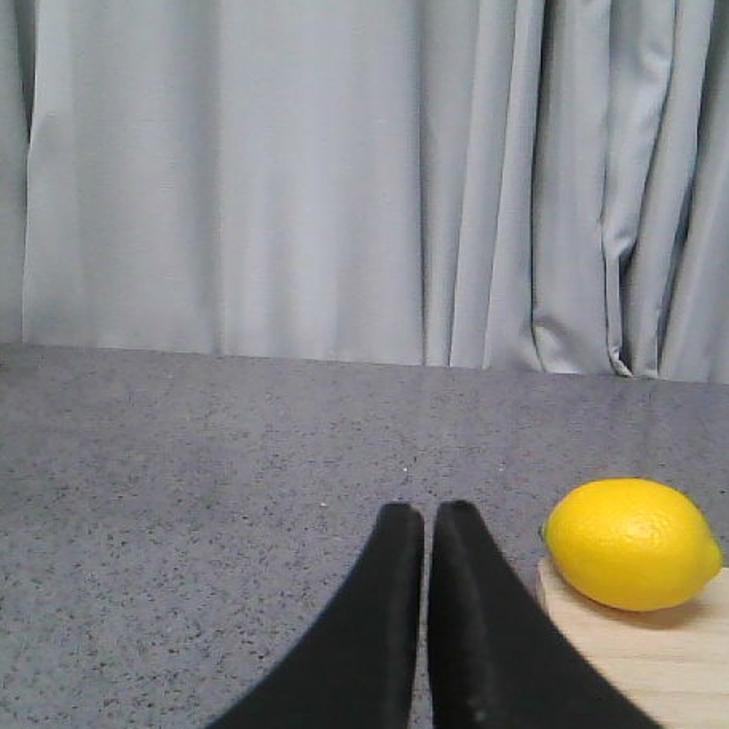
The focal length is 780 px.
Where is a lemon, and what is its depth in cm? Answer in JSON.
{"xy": [629, 539], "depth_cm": 39.4}
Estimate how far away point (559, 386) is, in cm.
74.1
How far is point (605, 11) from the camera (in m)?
0.646
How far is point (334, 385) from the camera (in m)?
0.707
